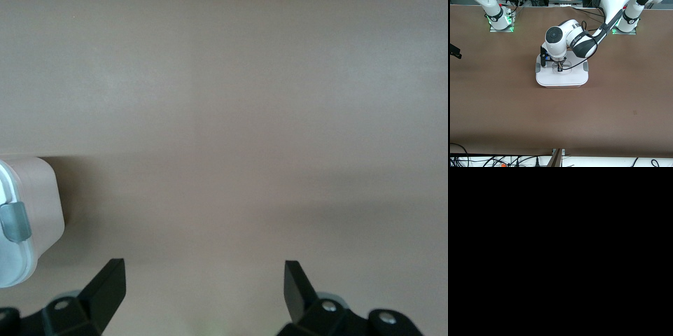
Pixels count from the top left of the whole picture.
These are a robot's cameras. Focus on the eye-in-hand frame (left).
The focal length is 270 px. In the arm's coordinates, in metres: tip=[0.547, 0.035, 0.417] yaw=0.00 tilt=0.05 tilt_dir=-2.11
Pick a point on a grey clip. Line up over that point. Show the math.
Grey clip: pixel (14, 223)
Going straight down, the gripper lands at: (224, 165)
Offset right in the picture ≈ -0.337 m
Offset up in the picture ≈ -0.067 m
Picture right, in the arm's axes = (cos(yaw), sin(yaw)) = (cos(0.00), sin(0.00)) = (1.000, 0.000)
Picture up, in the arm's axes = (-sin(yaw), cos(yaw)) = (0.000, 1.000)
Move = offset right · picture right + offset up · picture up = -0.337 · (1.000, 0.000) + (-0.067) · (0.000, 1.000) = (-0.337, -0.067) m
New position = tip + move = (0.547, 0.035) + (-0.337, -0.067) = (0.210, -0.032) m
Distance to move = √((-0.337)² + (-0.067)²) = 0.344 m
Lined up to begin with (within 0.02 m)? 0.344 ≥ 0.02, so no
